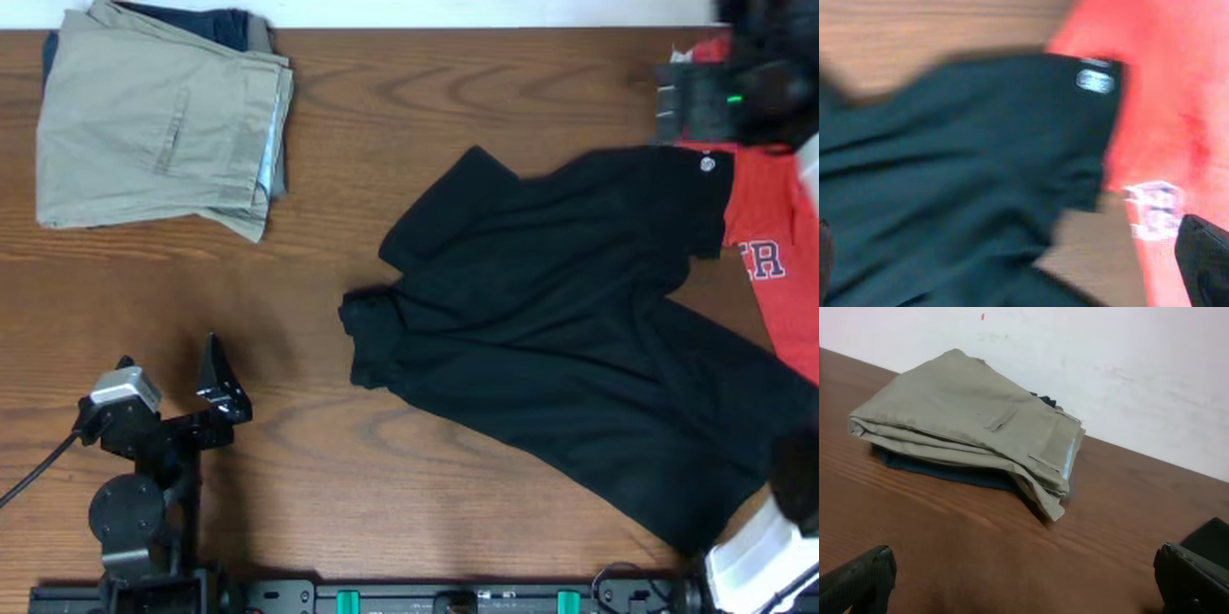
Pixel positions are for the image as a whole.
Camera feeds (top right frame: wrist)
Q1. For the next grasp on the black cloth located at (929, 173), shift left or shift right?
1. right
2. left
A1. 2. left

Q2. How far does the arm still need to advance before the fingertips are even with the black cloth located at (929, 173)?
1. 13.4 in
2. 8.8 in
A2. 2. 8.8 in

